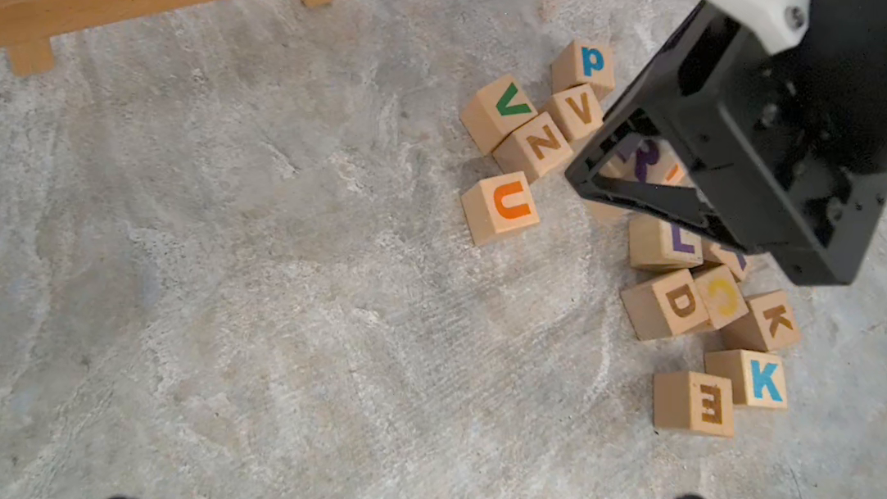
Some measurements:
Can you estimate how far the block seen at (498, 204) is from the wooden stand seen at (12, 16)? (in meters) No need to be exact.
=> About 0.24 m
